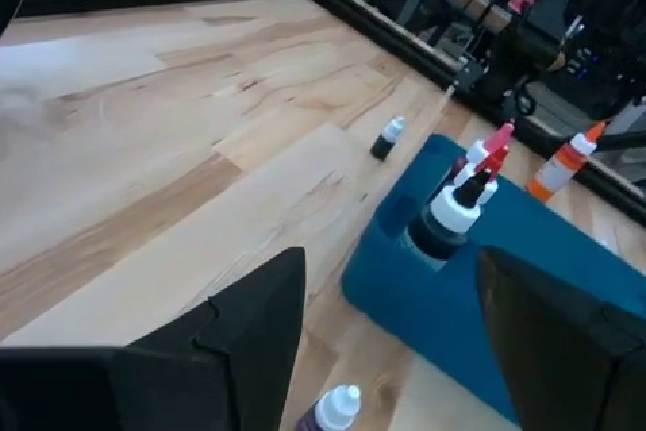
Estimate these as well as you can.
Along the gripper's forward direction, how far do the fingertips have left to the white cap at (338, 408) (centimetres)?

5.6 centimetres along the approach axis.

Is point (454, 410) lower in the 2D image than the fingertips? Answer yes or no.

Yes.

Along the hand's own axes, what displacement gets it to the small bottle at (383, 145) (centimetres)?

It's 1.8 centimetres right, 5.3 centimetres down and 34.4 centimetres forward.

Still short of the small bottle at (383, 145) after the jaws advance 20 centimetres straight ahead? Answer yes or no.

yes

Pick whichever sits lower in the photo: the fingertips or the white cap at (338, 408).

In the photo, the white cap at (338, 408) appears lower than the fingertips.

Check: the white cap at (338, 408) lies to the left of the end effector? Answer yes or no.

yes

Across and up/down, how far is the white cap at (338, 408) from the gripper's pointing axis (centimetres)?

The sideways and vertical offset from the gripper's axis to the white cap at (338, 408) is 1.8 centimetres left and 10.5 centimetres down.

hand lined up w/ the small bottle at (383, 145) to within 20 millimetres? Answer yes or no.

no

